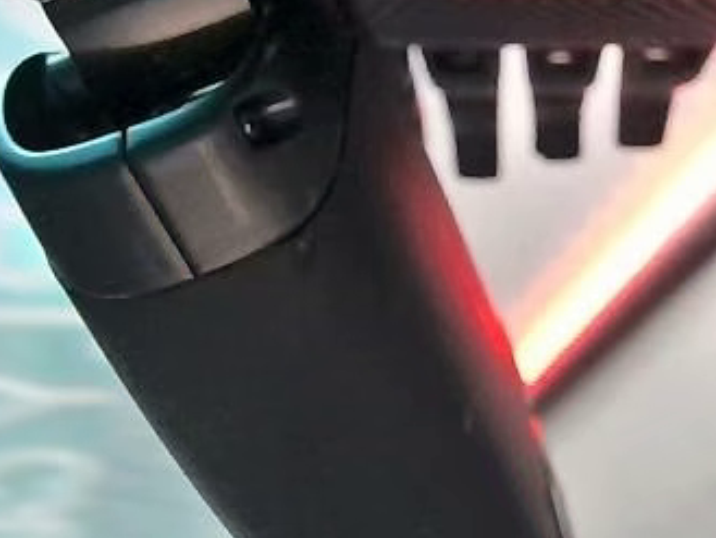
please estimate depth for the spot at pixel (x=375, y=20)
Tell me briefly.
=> 7.0 cm or so.
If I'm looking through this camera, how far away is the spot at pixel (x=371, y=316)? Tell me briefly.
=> Depth: 7.1 cm.
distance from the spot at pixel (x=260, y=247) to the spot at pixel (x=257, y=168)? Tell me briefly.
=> Roughly 0.8 cm.
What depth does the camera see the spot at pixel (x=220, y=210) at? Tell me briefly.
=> Estimated at 6.5 cm.
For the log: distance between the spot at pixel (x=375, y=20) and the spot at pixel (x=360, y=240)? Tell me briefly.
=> Looks like 2.4 cm.
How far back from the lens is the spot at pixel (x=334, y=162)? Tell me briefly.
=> I'd say 6.5 cm.
